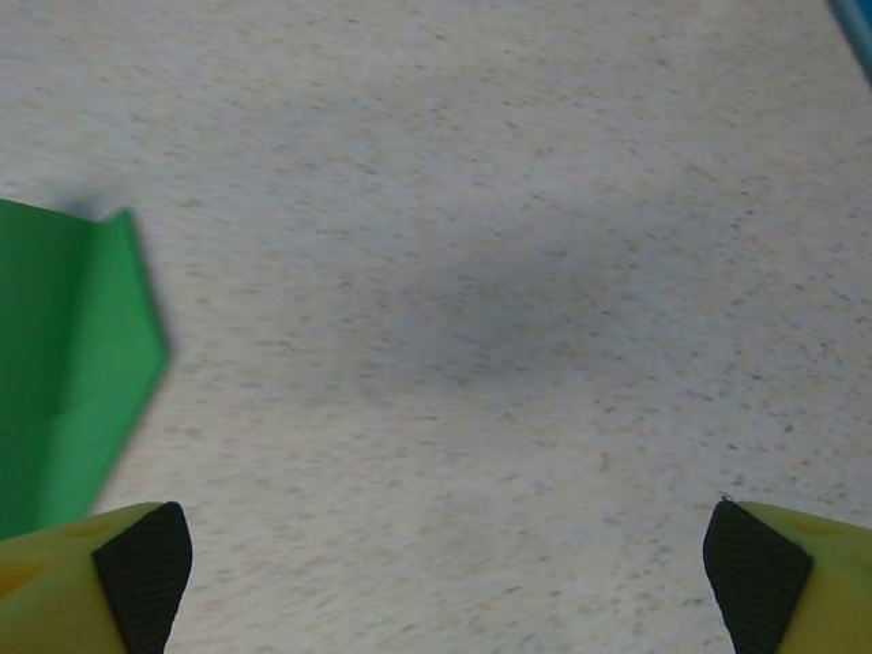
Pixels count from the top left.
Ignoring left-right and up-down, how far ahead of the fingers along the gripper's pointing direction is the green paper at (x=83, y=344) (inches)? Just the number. 6.6
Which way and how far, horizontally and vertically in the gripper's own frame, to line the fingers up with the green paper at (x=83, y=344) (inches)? 7.1 to the left, then 2.0 down
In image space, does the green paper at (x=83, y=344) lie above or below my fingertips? above
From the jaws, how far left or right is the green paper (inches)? 7.1 to the left
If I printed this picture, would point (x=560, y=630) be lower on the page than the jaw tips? yes
